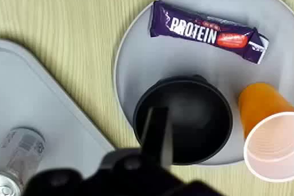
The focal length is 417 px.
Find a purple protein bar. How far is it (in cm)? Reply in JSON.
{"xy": [207, 32], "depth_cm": 51.6}
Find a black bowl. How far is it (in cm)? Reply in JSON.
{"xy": [192, 125], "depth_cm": 56.9}
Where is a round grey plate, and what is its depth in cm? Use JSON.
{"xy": [287, 28], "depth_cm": 53.7}
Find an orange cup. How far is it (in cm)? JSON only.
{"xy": [261, 102], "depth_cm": 51.6}
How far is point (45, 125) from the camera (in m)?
0.564
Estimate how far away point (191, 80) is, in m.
0.502
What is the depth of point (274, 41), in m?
0.543
